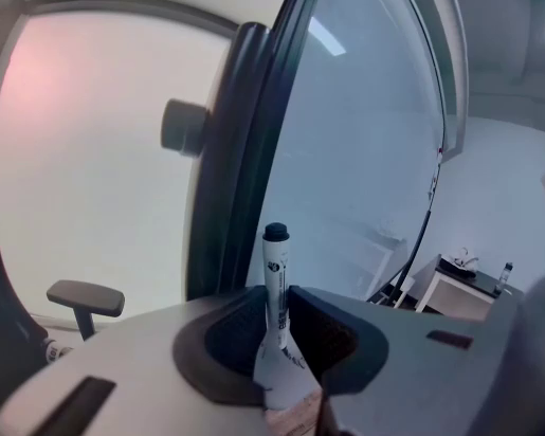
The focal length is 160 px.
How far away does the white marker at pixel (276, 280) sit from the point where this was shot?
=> 103 millimeters
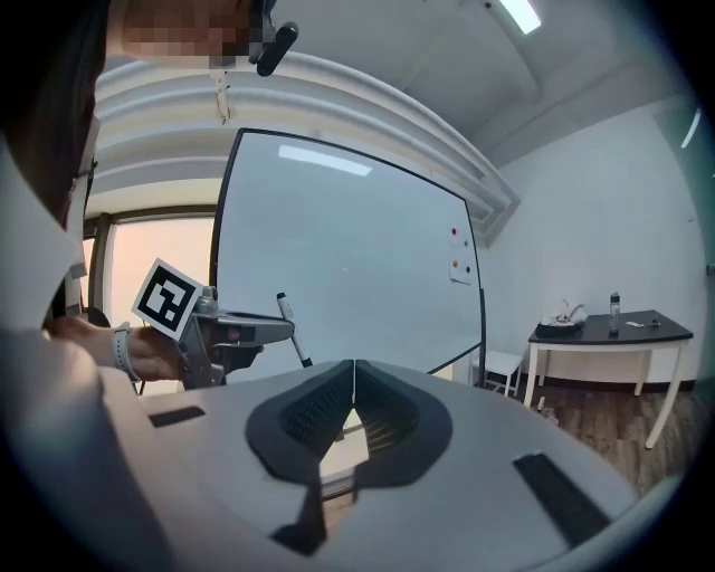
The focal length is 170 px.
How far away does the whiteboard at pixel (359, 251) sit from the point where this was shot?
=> 518 millimeters
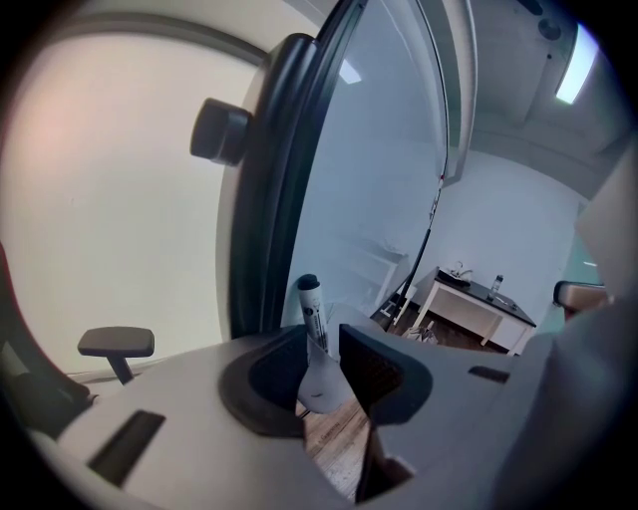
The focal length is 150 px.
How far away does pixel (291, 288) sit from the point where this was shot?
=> 108 millimeters
